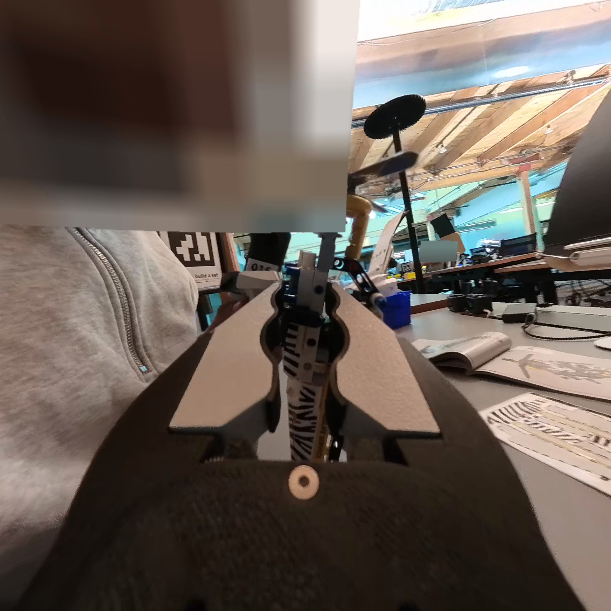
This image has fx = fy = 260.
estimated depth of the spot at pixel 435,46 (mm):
2233
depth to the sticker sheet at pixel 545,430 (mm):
236
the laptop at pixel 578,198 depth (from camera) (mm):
397
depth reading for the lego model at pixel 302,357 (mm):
137
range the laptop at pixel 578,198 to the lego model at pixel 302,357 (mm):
534
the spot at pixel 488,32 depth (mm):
2234
